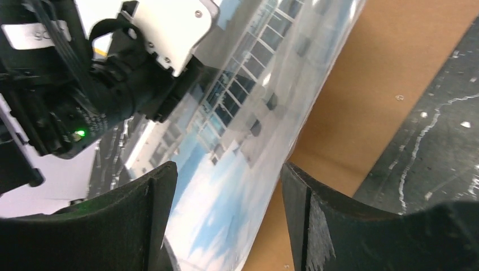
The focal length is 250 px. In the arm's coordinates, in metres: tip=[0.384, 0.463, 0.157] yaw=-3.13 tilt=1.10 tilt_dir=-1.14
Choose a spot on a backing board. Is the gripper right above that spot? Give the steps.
Backing board: at (368, 101)
Where the gripper would land: (309, 162)
Gap right in the image ≈ 0.057 m
Gap up in the image ≈ 0.055 m
Image right, in the arm's axes = (cos(yaw), sin(yaw)) = (cos(-3.13), sin(-3.13)) = (-1.000, -0.012)
Image up, in the arm's axes = (-sin(yaw), cos(yaw)) = (0.012, -1.000)
Move = gap right · image right + gap up · image up = 0.057 · (-1.000, -0.012) + 0.055 · (0.012, -1.000) = (-0.056, -0.056) m
Target = tip + move = (0.384, 0.463) + (-0.056, -0.056) = (0.328, 0.407) m
Distance to move = √((-0.056)² + (-0.056)²) = 0.079 m
Lined up (within 0.02 m)? 0.079 ≥ 0.02, so no
